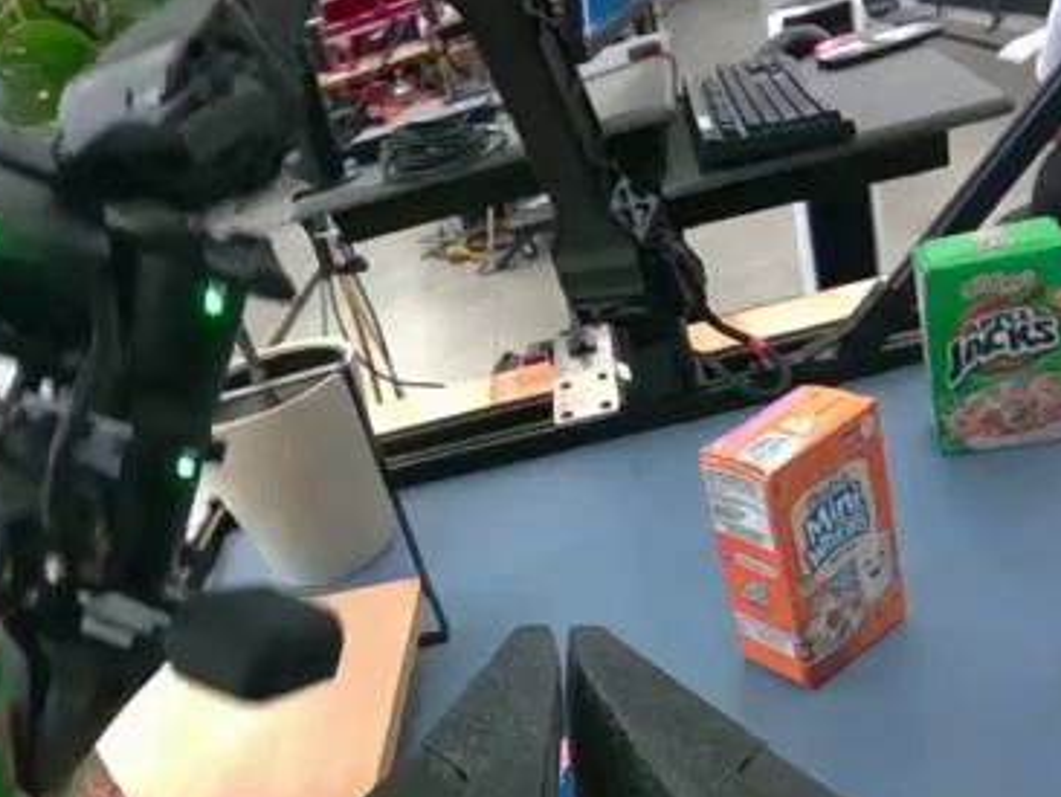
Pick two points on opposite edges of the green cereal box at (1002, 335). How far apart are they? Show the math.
Physical span ≈ 12.5 cm
Edge pixels: (990, 230), (1016, 443)
Span in the image = √((1016 − 990)² + (443 − 230)²) = 215 px
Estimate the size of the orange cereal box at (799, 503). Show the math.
Physical span ≈ 13.2 cm
Edge pixels: (782, 399), (829, 676)
Span in the image = √((829 − 782)² + (676 − 399)²) = 281 px
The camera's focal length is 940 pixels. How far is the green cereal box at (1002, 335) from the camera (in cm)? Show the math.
Depth = focal length × physical span ÷ span in the image = 940 × 12.5 ÷ 215 = 54.7 cm
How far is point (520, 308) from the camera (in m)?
3.291
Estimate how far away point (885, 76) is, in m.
1.108
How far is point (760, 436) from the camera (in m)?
0.409
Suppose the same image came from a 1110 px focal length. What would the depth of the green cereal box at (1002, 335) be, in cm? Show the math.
Depth = focal length × physical span ÷ span in the image = 1110 × 12.5 ÷ 215 = 64.5 cm
